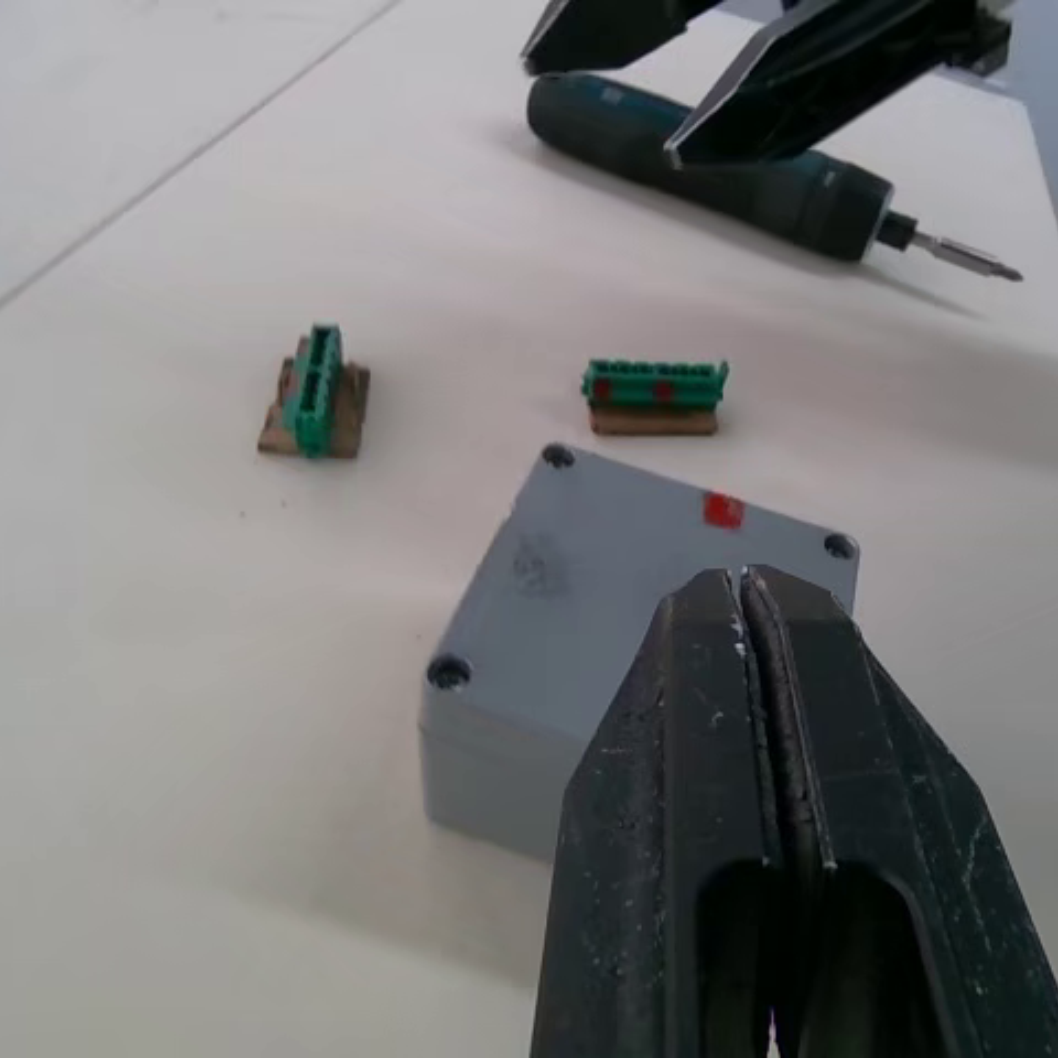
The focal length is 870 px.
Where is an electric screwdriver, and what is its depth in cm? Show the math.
Location: (812, 199)
Opposite edges: (529, 100), (1019, 275)
Size in pixels = √((1019 − 529)² + (275 − 100)²) = 520 px
True size ≈ 21.8 cm
Distance from the camera = focal length × true size / size in pixels = 870 × 21.8 / 520 = 36.5 cm
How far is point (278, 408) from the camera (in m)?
0.241
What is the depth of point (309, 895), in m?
0.160
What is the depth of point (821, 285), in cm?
35.7
